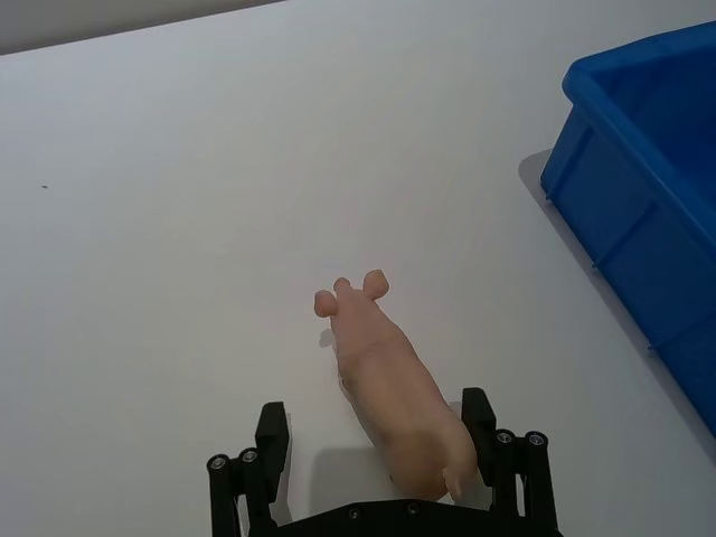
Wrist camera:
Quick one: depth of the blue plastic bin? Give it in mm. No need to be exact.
169 mm from the camera.
